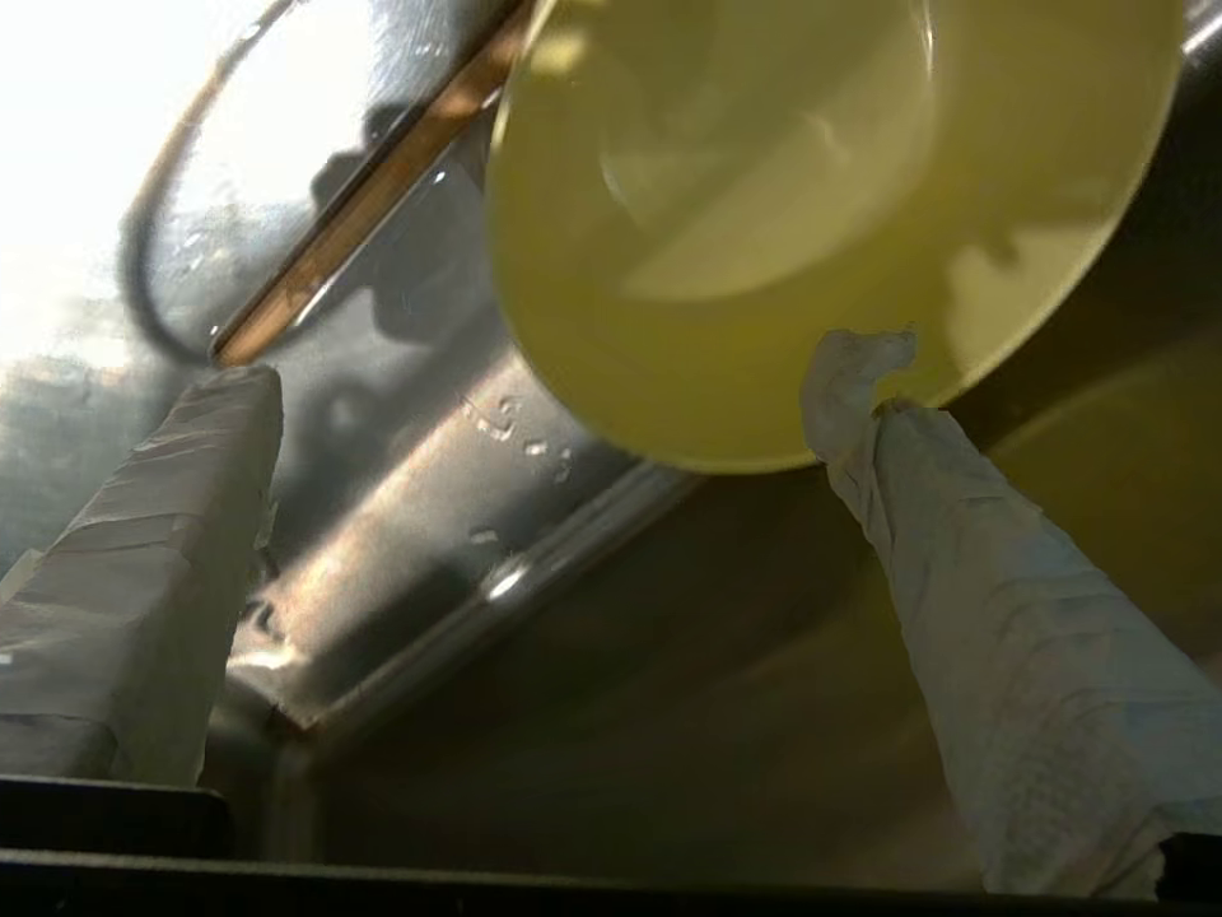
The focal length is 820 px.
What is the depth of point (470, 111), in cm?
17.3
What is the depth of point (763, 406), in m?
0.180
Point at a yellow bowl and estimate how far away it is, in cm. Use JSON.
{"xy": [792, 170], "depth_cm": 17.8}
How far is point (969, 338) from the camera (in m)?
0.167
